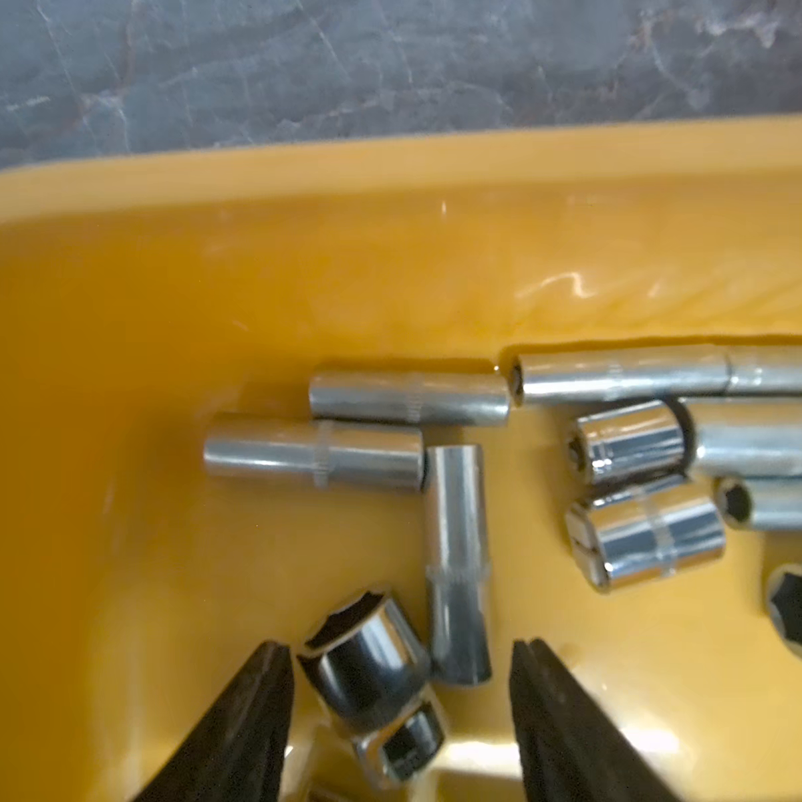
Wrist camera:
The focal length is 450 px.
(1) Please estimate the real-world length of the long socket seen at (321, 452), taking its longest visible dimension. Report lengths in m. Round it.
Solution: 0.05 m
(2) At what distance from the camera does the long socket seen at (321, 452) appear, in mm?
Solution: 99 mm
